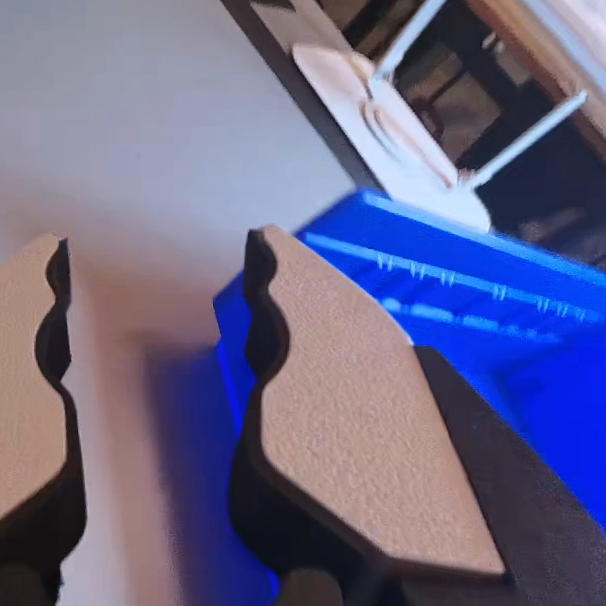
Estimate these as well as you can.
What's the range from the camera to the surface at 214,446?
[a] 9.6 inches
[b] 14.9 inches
[a] 9.6 inches

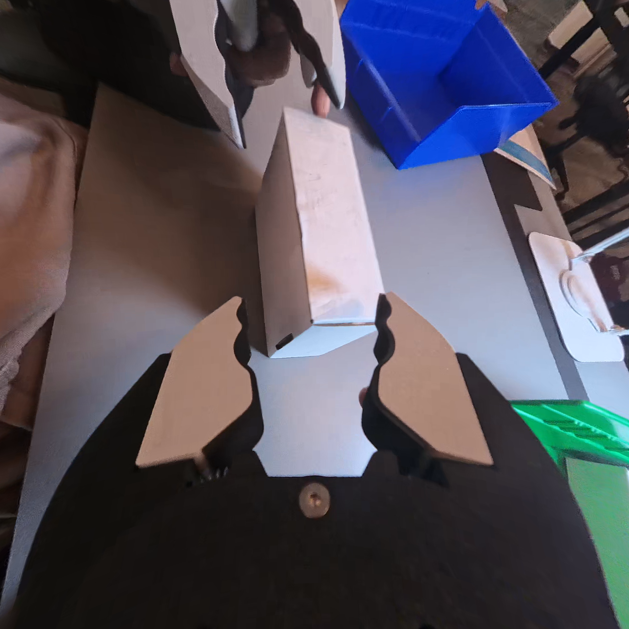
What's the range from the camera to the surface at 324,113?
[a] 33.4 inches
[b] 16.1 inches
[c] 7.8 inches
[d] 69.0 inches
[c] 7.8 inches

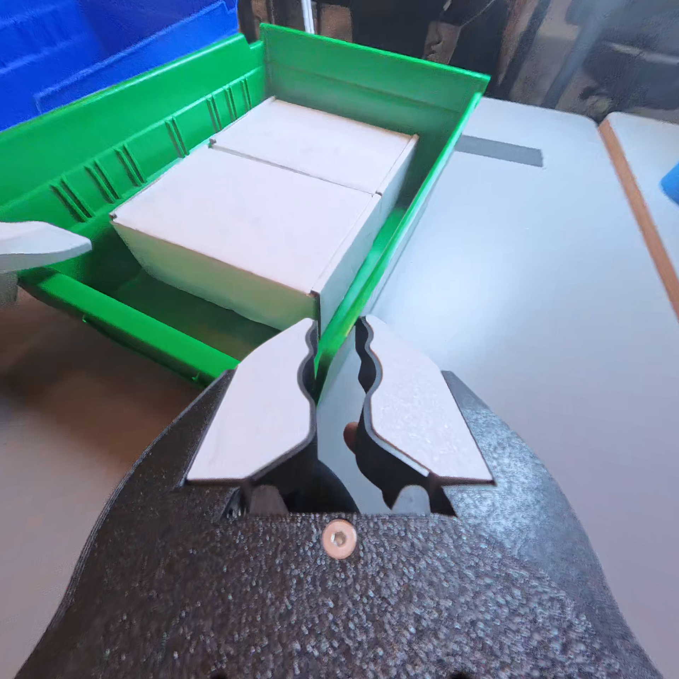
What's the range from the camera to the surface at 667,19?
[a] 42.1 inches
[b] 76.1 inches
[a] 42.1 inches

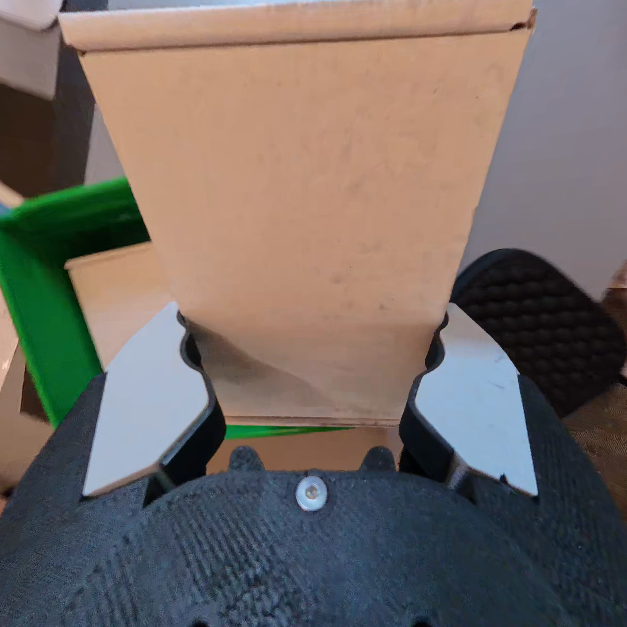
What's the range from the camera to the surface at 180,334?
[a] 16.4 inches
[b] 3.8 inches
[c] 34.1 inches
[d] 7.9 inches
[b] 3.8 inches

